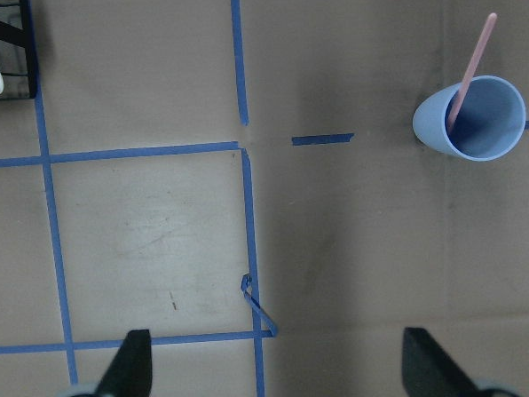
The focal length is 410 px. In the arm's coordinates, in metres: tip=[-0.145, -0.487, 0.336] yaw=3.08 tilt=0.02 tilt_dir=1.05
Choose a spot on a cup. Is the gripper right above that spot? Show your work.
Cup: at (490, 122)
Going straight down, the gripper lands at: (259, 198)
Error right in the picture ≈ 0.237 m
Error up in the picture ≈ 0.089 m
Picture right, in the arm's axes = (cos(yaw), sin(yaw)) = (cos(3.08), sin(3.08)) = (-0.998, 0.062)
Picture up, in the arm's axes = (-sin(yaw), cos(yaw)) = (-0.062, -0.998)
Move = error right × picture right + error up × picture up = 0.237 × (-0.998, 0.062) + 0.089 × (-0.062, -0.998) = (-0.242, -0.074) m
Target = tip + move = (-0.145, -0.487) + (-0.242, -0.074) = (-0.387, -0.561) m
Distance to move = √((-0.242)² + (-0.074)²) = 0.253 m
Lined up (within 0.02 m)? 0.253 ≥ 0.02, so no
